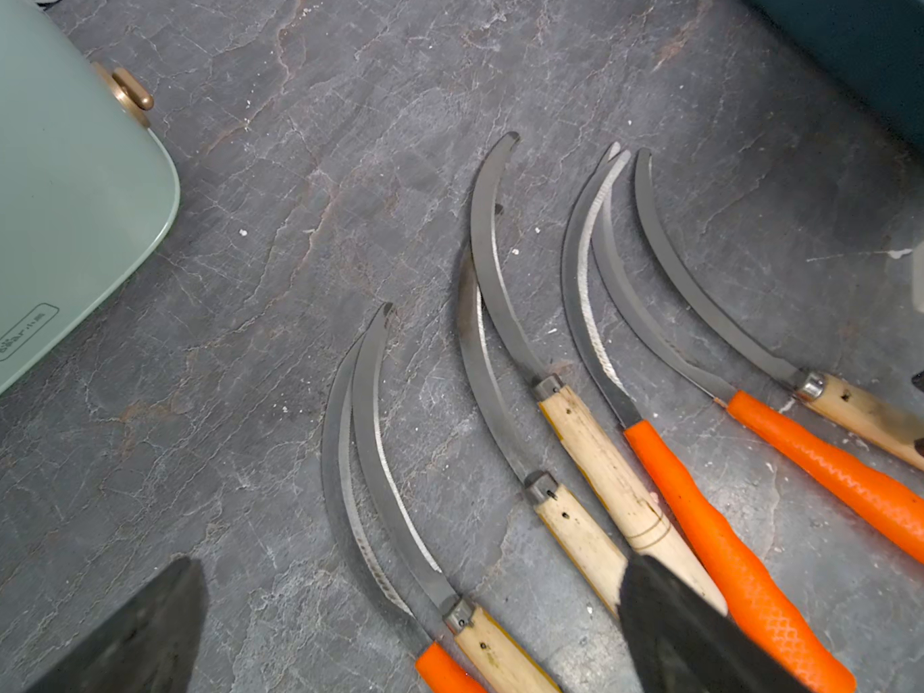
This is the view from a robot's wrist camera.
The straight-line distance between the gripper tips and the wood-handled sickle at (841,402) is 0.280 m.
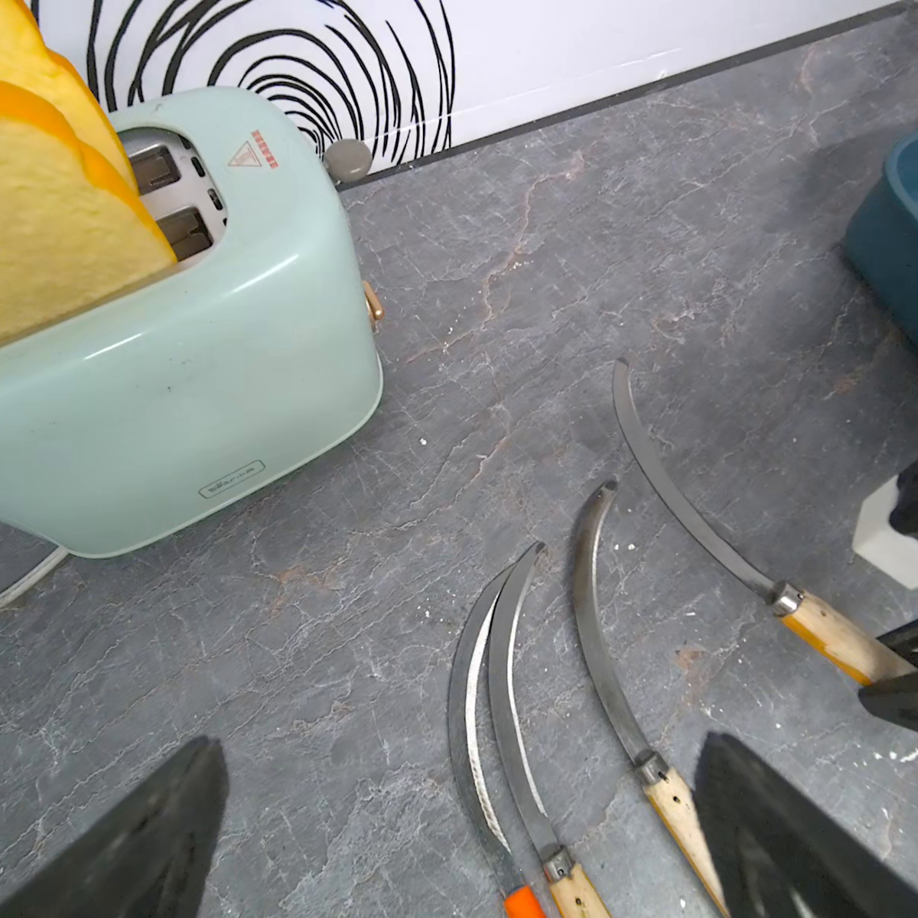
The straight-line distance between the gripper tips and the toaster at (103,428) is 0.213 m.
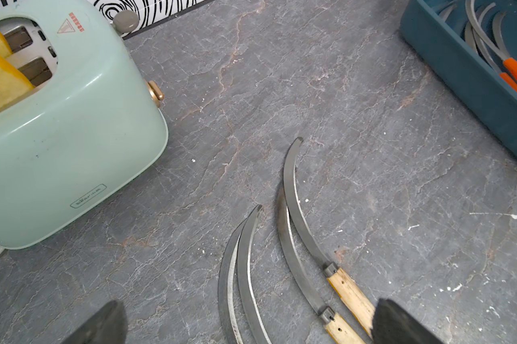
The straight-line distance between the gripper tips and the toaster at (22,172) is 0.229 m.
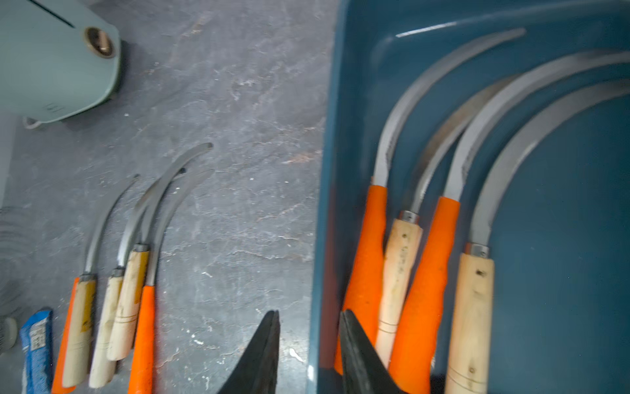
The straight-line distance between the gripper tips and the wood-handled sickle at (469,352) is 0.132 m.
